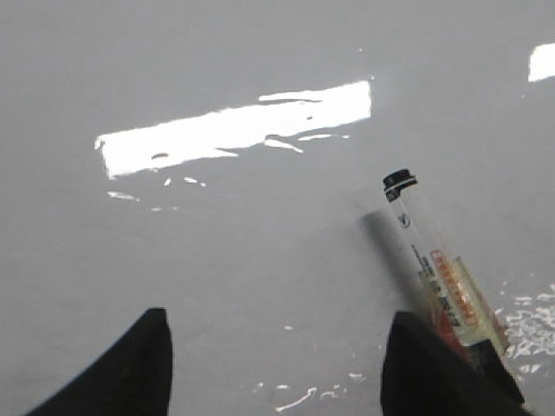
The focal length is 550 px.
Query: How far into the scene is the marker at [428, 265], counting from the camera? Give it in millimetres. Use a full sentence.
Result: The camera is separated from the marker at [428, 265] by 237 mm.
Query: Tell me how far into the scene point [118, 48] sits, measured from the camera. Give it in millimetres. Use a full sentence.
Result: Seen from the camera, point [118, 48] lies at a depth of 263 mm.
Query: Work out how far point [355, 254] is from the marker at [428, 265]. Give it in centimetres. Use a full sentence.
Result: As the crow flies, point [355, 254] to the marker at [428, 265] is 3.3 cm.
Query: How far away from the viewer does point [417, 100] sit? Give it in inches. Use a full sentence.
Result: From the lens, point [417, 100] is about 11.7 in away.
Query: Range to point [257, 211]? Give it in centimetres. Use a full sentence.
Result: The camera sees point [257, 211] at a depth of 24.8 cm.
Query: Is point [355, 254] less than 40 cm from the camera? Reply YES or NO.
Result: YES
